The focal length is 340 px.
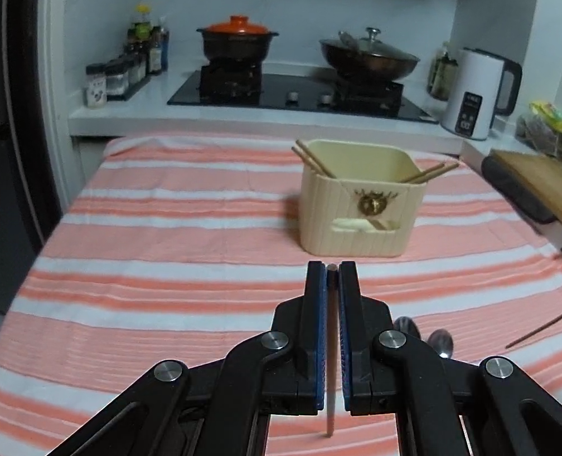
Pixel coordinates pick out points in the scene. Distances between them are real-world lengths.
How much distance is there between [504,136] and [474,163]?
257 millimetres

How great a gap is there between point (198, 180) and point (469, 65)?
0.720 meters

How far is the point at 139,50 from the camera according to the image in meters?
0.982

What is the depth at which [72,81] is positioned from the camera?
0.687 metres

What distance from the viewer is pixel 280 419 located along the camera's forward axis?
0.945ft

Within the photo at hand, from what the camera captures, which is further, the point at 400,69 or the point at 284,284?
the point at 400,69

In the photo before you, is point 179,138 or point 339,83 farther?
point 339,83

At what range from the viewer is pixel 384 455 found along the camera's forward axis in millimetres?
255

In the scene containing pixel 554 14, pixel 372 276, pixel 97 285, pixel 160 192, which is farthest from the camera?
pixel 554 14

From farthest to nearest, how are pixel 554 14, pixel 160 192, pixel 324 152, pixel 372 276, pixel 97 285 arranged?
pixel 554 14 → pixel 160 192 → pixel 324 152 → pixel 372 276 → pixel 97 285

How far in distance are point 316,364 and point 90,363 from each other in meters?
0.334

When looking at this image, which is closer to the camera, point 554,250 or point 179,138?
point 554,250

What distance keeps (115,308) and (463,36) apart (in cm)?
139.7

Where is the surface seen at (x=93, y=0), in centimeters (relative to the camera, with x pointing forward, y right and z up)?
(66.8, -53.1, 57.2)

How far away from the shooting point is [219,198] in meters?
0.575

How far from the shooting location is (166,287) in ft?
1.343

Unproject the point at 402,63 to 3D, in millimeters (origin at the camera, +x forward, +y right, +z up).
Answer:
(859, 341, 468)

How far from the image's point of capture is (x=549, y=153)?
759 millimetres

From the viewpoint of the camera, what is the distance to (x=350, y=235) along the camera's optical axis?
46.1 cm

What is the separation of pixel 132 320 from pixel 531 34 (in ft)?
3.852

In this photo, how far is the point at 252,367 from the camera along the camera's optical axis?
73mm

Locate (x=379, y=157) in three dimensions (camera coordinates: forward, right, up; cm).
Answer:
(52.1, 15.6, 11.0)

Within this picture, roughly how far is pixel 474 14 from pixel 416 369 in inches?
54.31
